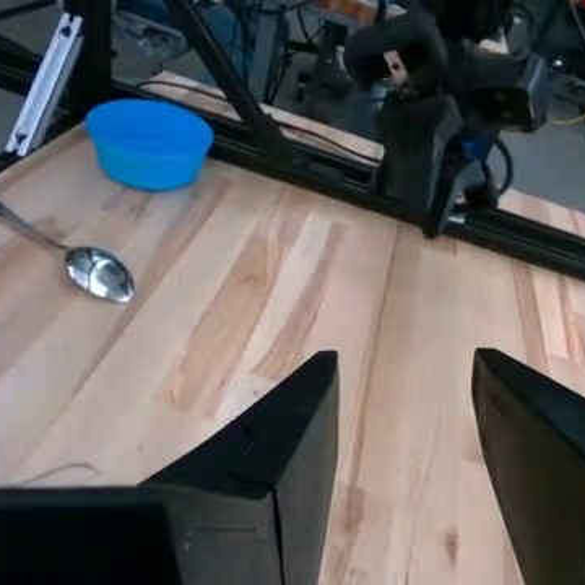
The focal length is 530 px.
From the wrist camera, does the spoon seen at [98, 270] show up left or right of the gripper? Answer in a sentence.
Aligning the TCP with the spoon seen at [98, 270] requires a shift to the left.
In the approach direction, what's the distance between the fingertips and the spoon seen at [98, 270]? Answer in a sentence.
The forward offset of the spoon seen at [98, 270] from the gripper's fingertips along the gripper's axis is 29.7 cm.
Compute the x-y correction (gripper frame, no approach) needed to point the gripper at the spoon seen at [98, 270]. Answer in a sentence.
The sideways and vertical offset from the gripper's axis to the spoon seen at [98, 270] is 22.3 cm left and 7.5 cm down.
